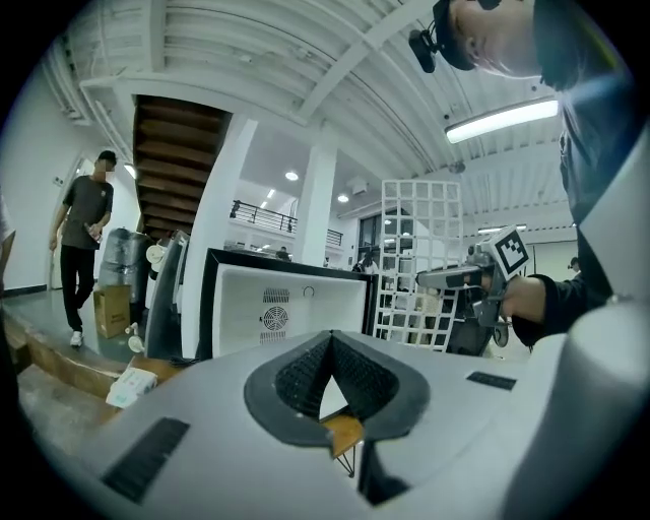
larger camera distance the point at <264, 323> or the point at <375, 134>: The point at <375, 134>.
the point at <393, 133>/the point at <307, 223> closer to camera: The point at <307, 223>.
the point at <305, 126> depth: 1.32 m.
